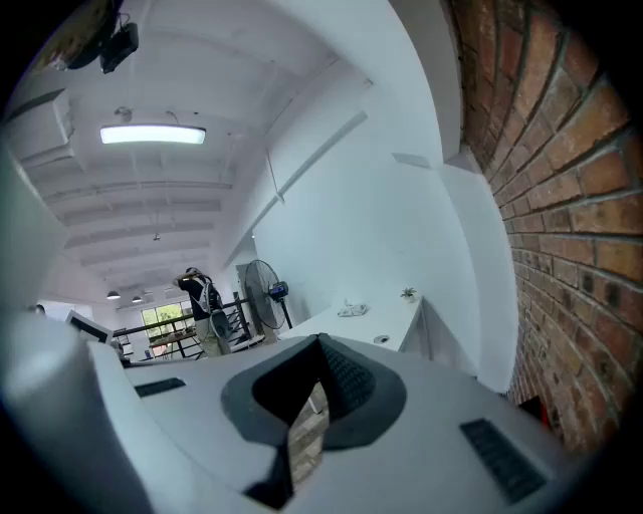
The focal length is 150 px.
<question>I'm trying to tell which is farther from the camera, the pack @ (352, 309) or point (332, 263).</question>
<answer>point (332, 263)</answer>
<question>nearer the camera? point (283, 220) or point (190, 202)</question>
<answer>point (283, 220)</answer>
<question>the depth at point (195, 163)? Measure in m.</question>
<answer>about 1.86m</answer>
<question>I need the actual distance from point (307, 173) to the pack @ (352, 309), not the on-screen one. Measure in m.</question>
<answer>about 1.27m</answer>
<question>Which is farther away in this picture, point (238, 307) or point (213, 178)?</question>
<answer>point (238, 307)</answer>
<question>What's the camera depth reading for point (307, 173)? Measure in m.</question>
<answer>about 1.34m</answer>
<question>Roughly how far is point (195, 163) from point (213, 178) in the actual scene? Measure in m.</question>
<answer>about 0.42m</answer>
